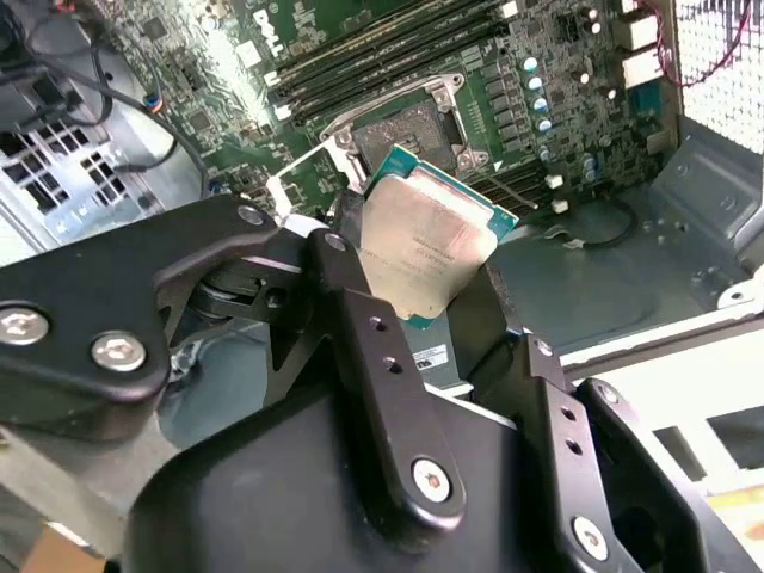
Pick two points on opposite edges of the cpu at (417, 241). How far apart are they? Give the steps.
True size ~ 4.1 cm
Opposite edges: (362, 207), (472, 275)
Size in pixels = sqrt((472 - 362)**2 + (275 - 207)**2) = 129 px
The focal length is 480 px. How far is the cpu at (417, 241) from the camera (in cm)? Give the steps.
Distance = focal length * true size / size in pixels = 480 * 4.1 / 129 = 15.3 cm
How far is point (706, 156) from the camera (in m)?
0.256
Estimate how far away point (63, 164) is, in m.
0.309
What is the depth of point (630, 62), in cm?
27.0
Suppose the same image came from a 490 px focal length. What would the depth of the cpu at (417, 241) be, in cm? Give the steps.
Distance = focal length * true size / size in pixels = 490 * 4.1 / 129 = 15.6 cm
